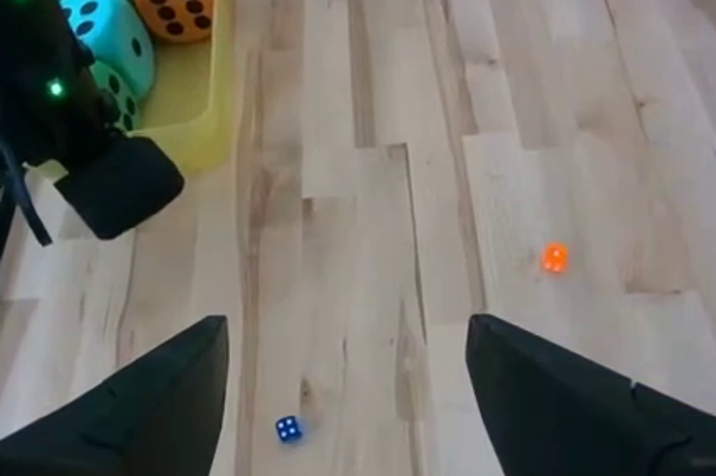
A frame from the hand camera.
Which way and how far, horizontally and vertically, to line the fingers up with the blue small die at pixel (x=287, y=426) in cm? No need to be exact.
You'd go 2 cm to the left and 18 cm down.
What forward distance along the gripper's pointing direction separates the fingertips from the blue small die at pixel (x=287, y=426) in cm? No need to be exact.
19 cm forward.
From the wrist camera view, how far is the orange small die at pixel (x=555, y=253) from the fingertips in cm? No need to be exact.
31 cm.
